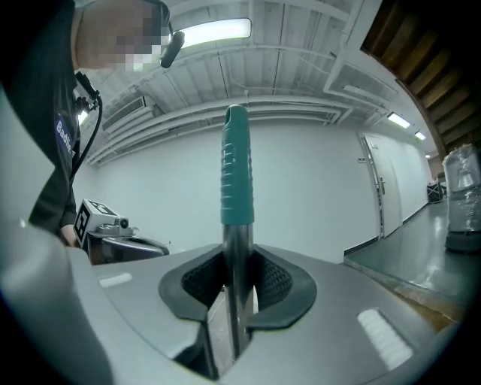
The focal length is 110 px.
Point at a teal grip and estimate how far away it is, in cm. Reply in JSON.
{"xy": [236, 170], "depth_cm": 8.4}
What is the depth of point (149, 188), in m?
1.61
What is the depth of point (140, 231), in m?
1.47
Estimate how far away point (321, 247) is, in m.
1.23
